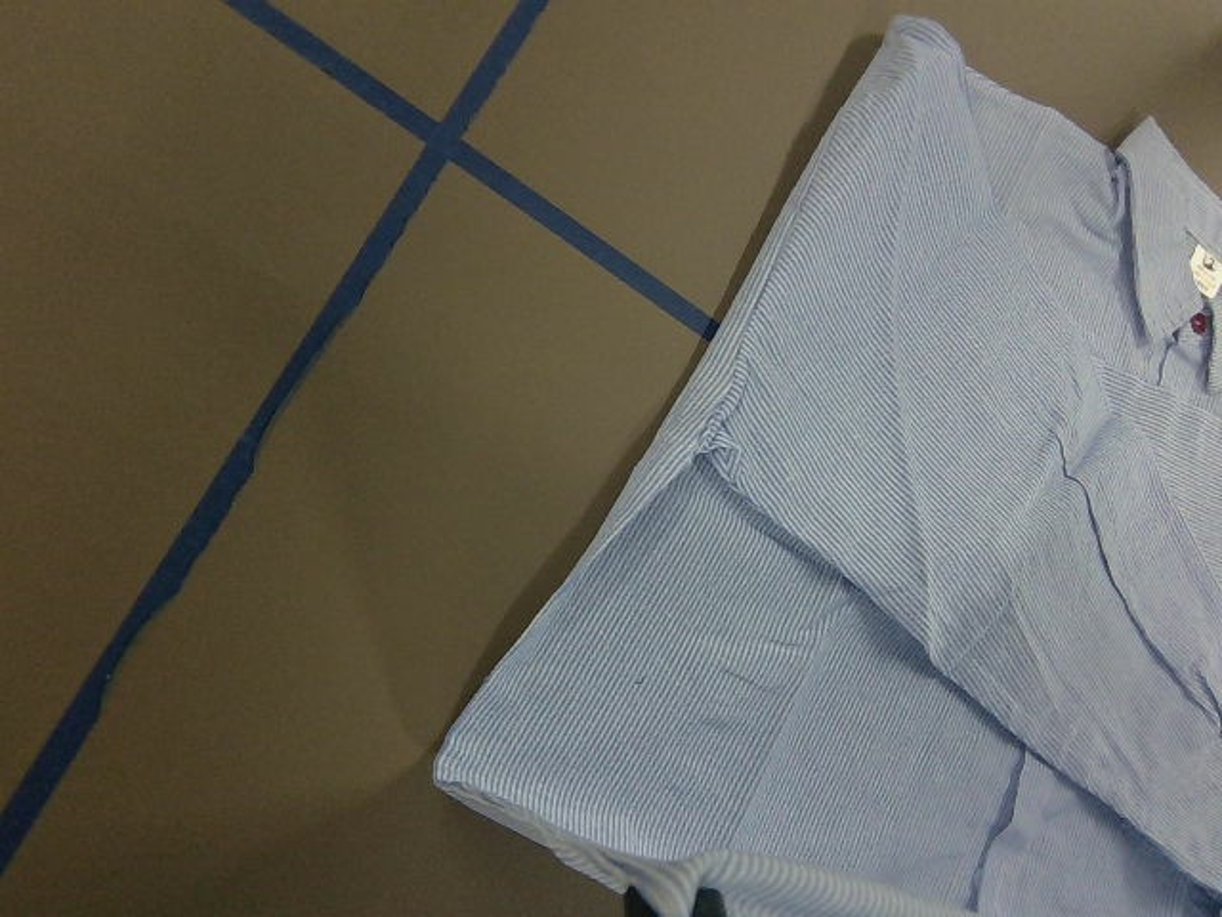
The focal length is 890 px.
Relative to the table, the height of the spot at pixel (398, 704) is 0.0 centimetres.
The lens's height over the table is 33.7 centimetres.
